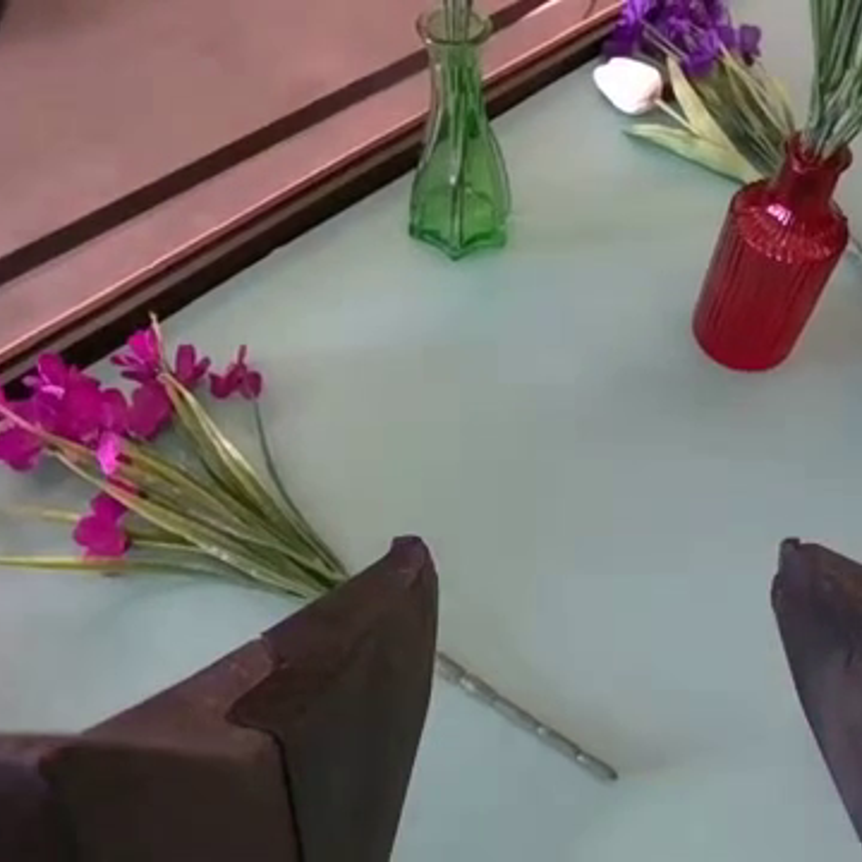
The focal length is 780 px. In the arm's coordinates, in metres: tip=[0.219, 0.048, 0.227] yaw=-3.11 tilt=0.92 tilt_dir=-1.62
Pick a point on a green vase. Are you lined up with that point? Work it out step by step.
Green vase: at (460, 144)
Going straight down, the gripper lands at: (512, 804)
Gap right in the picture ≈ -0.038 m
Gap up in the picture ≈ 0.316 m
Picture right, in the arm's axes = (cos(yaw), sin(yaw)) = (cos(-3.11), sin(-3.11)) = (-1.000, -0.032)
Picture up, in the arm's axes = (-sin(yaw), cos(yaw)) = (0.032, -1.000)
Move = gap right × picture right + gap up × picture up = -0.038 × (-1.000, -0.032) + 0.316 × (0.032, -1.000) = (0.048, -0.315) m
New position = tip + move = (0.219, 0.048) + (0.048, -0.315) = (0.267, -0.267) m
Distance to move = √(0.048² + (-0.315)²) = 0.319 m
Lined up (within 0.02 m)? 0.319 ≥ 0.02, so no
